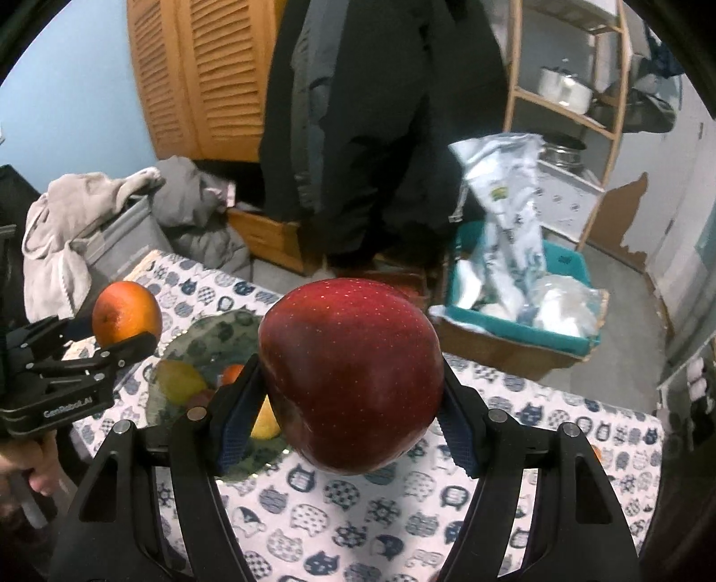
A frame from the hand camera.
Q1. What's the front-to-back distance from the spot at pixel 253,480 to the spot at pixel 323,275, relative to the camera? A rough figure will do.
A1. about 72 centimetres

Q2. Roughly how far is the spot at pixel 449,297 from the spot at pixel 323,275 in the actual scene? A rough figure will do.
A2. about 57 centimetres

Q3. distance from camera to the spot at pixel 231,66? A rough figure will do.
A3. about 49 centimetres

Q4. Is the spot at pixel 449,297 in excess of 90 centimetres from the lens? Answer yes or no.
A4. no

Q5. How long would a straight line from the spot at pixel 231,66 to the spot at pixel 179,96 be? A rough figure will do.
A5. about 28 centimetres

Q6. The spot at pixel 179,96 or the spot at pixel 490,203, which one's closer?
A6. the spot at pixel 490,203

